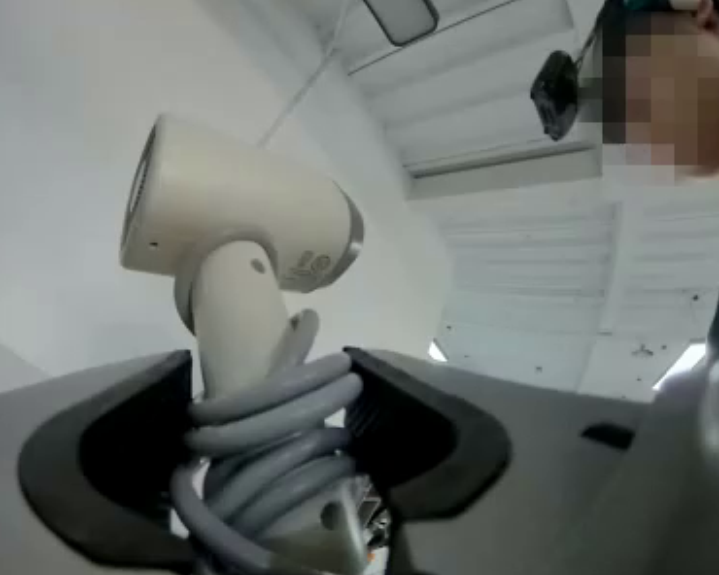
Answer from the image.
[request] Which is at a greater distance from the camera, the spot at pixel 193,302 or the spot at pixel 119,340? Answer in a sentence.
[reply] Out of the spot at pixel 193,302 and the spot at pixel 119,340, the one further from the camera is the spot at pixel 119,340.
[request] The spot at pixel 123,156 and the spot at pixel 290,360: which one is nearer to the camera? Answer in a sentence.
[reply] Weighing the spot at pixel 123,156 against the spot at pixel 290,360 for camera distance, the nearer is the spot at pixel 290,360.
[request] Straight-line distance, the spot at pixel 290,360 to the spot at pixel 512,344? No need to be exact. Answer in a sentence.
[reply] Going straight from the spot at pixel 290,360 to the spot at pixel 512,344 covers 376cm.
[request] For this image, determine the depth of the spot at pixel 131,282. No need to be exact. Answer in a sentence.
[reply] The estimated depth of the spot at pixel 131,282 from the camera is 70cm.
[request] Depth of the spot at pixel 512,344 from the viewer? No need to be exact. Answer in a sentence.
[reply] In this image, the depth of the spot at pixel 512,344 is roughly 338cm.
